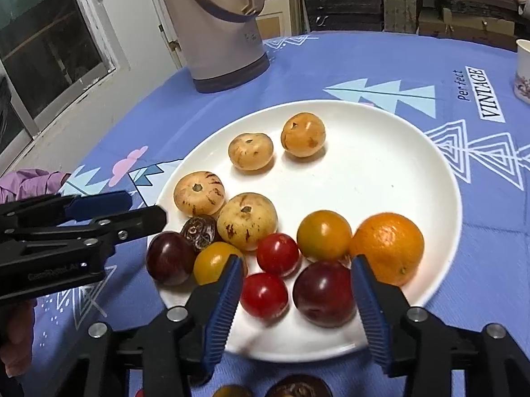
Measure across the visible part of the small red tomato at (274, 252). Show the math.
True span ≈ 2.9 cm
Endpoints: (257, 247), (298, 260)
Apparent span = sqrt((298 - 257)^2 + (260 - 247)^2) = 43 px
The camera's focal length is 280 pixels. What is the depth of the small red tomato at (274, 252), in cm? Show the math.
Depth = focal length * true span / apparent span = 280 * 2.9 / 43 = 18.9 cm
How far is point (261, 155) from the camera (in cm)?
25.8
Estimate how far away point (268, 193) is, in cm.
25.7
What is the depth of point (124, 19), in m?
1.000
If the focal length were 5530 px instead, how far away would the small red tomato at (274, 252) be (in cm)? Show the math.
Depth = focal length * true span / apparent span = 5530 * 2.9 / 43 = 373.0 cm
